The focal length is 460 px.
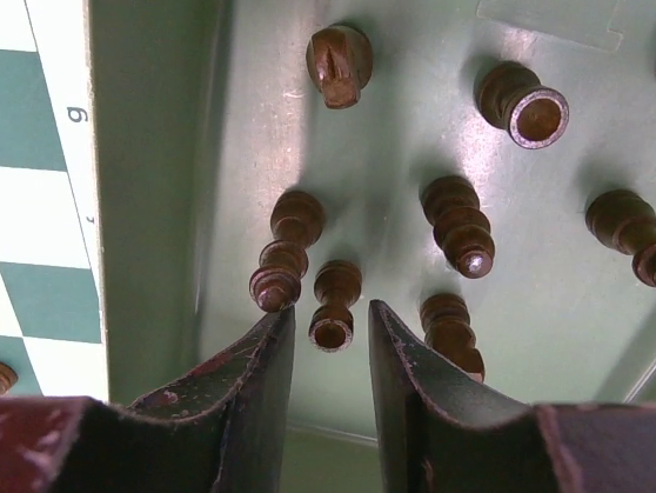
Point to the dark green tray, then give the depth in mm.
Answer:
[377,127], 138 mm

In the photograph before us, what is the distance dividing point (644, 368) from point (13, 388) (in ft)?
0.86

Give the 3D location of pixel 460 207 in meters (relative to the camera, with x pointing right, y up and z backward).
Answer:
(0.036, 0.010, -0.123)

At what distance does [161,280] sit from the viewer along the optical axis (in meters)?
0.14

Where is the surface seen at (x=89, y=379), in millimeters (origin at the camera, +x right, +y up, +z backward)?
(-102, -57, -200)

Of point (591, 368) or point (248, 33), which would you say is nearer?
point (248, 33)

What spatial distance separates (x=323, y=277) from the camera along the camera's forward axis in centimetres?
15.7

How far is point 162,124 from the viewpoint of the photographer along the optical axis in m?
0.11

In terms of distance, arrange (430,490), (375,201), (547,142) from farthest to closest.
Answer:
1. (375,201)
2. (547,142)
3. (430,490)

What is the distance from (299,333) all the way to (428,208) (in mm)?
72

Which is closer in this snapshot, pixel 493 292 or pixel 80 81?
pixel 80 81

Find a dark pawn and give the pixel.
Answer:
[334, 298]

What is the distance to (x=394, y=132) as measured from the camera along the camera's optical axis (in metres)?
0.14

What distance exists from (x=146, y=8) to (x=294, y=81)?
50mm

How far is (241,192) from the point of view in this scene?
152 mm

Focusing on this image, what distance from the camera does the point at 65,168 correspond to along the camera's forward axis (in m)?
0.15

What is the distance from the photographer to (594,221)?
14.0cm

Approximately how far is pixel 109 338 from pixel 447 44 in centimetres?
11.5

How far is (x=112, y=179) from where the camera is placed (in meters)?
0.09
